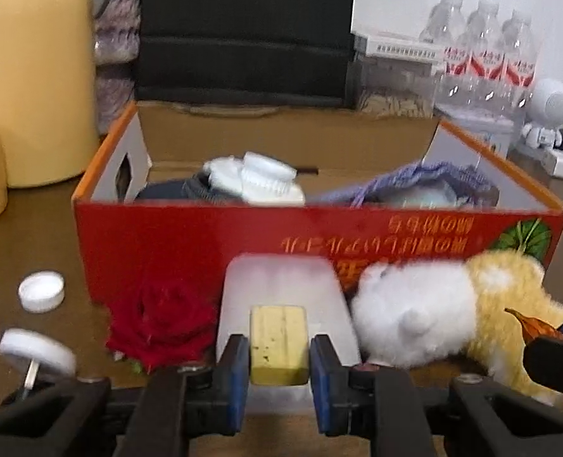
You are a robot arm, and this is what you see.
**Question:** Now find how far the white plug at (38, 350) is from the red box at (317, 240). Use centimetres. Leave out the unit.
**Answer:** 16.1

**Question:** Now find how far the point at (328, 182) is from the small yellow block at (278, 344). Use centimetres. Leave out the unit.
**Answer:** 33.4

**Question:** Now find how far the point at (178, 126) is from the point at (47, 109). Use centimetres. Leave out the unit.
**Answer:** 13.1

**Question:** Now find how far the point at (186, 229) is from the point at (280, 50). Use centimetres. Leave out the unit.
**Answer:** 35.7

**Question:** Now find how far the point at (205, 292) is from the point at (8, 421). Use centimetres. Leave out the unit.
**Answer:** 20.4

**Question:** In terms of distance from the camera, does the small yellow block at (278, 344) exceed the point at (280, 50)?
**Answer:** Nope

